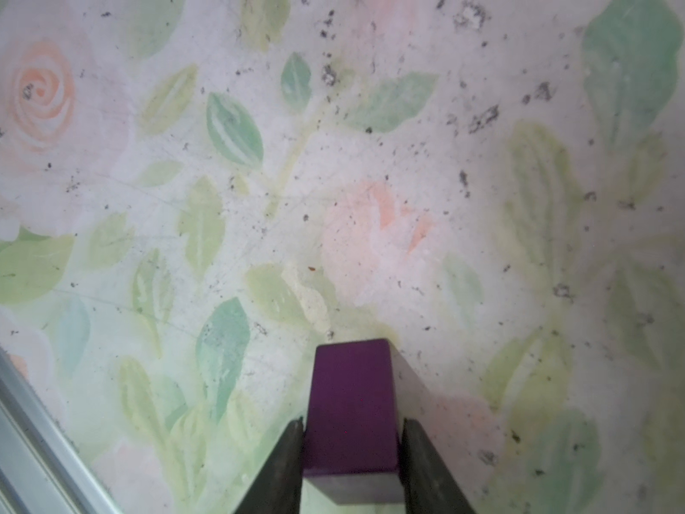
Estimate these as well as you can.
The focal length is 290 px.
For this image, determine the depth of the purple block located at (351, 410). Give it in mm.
88 millimetres
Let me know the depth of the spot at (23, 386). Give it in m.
0.142 metres
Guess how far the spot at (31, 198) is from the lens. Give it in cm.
14.7 centimetres
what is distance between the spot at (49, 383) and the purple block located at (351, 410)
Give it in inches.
6.0 inches
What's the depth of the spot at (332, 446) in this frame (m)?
0.083 metres
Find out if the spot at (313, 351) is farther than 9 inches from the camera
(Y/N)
N
